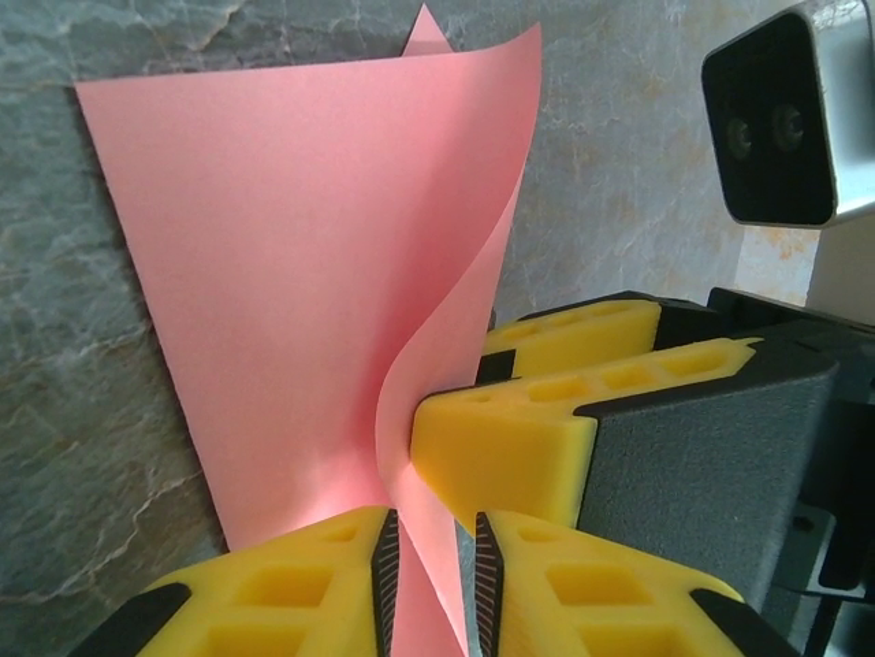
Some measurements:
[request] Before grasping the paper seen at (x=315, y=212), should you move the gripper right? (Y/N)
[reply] N
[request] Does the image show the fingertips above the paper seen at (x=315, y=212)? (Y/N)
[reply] N
